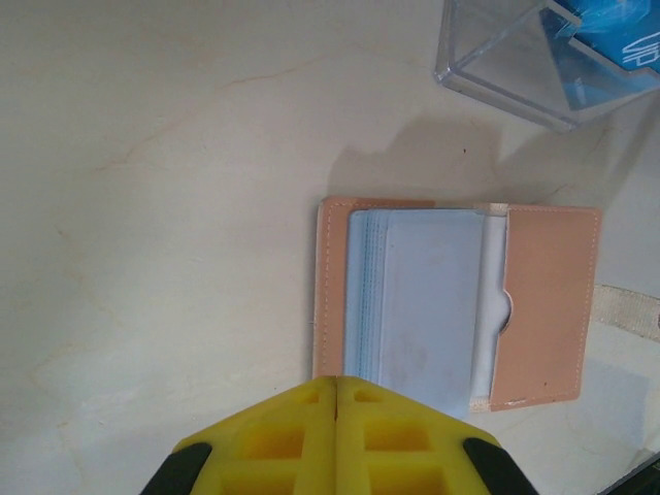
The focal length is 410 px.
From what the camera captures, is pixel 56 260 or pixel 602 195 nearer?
pixel 56 260

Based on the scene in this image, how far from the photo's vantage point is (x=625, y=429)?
0.318 meters

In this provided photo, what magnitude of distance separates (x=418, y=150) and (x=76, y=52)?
0.404ft

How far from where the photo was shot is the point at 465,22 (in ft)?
0.575

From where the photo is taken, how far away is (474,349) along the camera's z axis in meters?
0.192

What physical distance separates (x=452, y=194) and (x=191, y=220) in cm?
11.6

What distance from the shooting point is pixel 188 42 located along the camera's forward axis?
0.120m

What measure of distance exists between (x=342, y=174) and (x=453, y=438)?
108 millimetres

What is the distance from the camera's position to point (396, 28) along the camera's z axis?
158mm

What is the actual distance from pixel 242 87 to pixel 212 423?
113 millimetres

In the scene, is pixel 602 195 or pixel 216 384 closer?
pixel 216 384

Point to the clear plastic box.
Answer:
(495, 62)

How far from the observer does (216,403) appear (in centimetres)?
13.9

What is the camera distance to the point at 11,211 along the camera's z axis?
0.339ft

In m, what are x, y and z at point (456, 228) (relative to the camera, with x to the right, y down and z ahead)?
(0.052, -0.008, 0.168)

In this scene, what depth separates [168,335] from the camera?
5.02 inches

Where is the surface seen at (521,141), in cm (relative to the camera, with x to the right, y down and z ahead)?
(9.7, -5.4, 20.6)

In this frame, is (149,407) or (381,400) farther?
(149,407)
